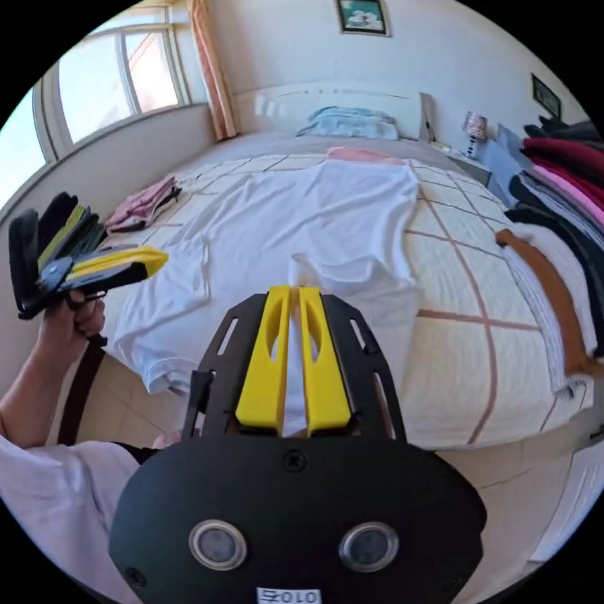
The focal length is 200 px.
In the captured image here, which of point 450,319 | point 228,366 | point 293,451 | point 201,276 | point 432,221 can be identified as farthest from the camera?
point 432,221

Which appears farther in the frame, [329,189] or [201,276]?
[329,189]

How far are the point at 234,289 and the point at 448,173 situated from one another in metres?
1.041

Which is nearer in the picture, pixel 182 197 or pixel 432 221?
pixel 432 221

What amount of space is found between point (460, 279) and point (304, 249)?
10.68 inches

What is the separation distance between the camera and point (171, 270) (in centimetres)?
32.6

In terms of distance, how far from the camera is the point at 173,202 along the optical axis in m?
0.575

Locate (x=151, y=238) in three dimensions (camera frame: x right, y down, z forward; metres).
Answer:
(-0.418, -0.184, 0.440)

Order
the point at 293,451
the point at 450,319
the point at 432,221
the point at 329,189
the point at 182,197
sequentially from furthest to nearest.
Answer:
the point at 182,197, the point at 329,189, the point at 432,221, the point at 450,319, the point at 293,451

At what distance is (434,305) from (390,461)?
264mm

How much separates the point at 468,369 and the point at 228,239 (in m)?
0.447

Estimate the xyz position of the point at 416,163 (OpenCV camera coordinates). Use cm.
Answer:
(51.5, -62.8, 67.7)

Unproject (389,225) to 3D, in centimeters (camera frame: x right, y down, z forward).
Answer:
(17.7, -15.6, 36.3)

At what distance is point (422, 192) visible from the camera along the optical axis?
0.486 meters

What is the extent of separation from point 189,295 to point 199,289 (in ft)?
0.062

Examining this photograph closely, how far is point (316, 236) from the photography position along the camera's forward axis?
342 mm

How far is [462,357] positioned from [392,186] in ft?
1.422

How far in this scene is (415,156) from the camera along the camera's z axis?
2.638 feet

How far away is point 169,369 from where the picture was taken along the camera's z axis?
0.840 feet

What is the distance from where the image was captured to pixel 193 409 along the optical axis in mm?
58

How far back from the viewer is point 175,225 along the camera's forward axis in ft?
1.508

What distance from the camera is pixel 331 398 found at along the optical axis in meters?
0.064

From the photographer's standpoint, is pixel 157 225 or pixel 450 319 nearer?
pixel 450 319
